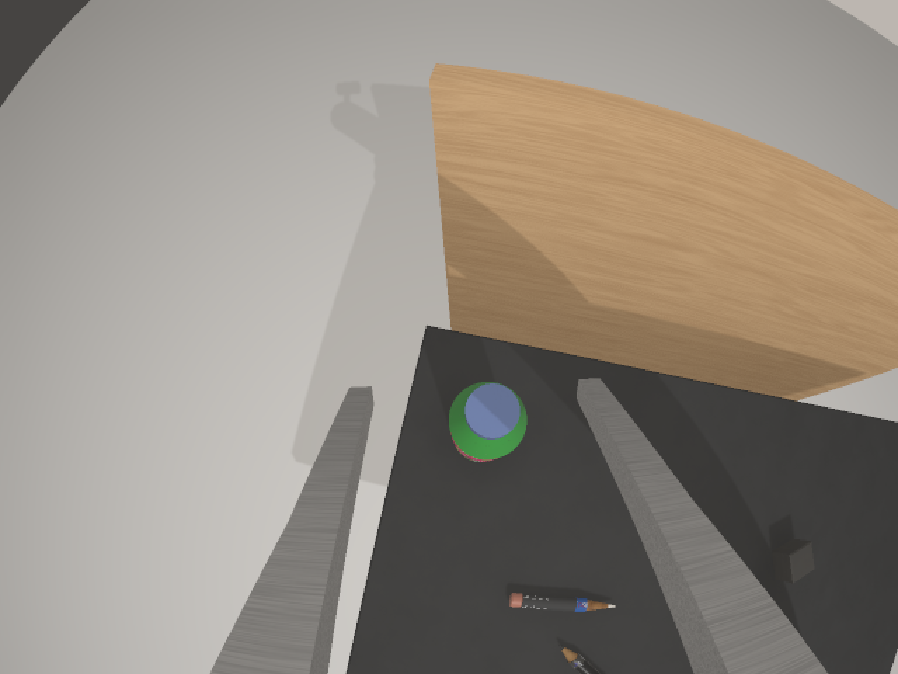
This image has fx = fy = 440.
* **tool tip to the bottle at pixel (487, 421):** 4.4 inches.
* **the surface at (758, 266) sideways correction:** 12.1 inches right.
* **TCP to the marker at pixel (554, 603) along tool axis:** 3.4 inches.
